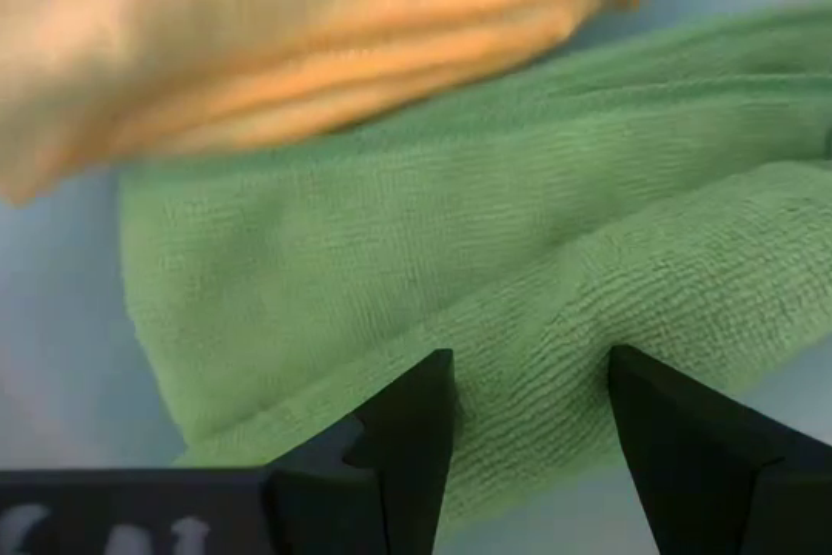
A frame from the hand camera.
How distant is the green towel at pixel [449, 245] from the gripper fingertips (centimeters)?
4.4 cm.
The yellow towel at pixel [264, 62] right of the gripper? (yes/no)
No.
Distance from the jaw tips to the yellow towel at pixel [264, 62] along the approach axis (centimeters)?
3.4 cm.
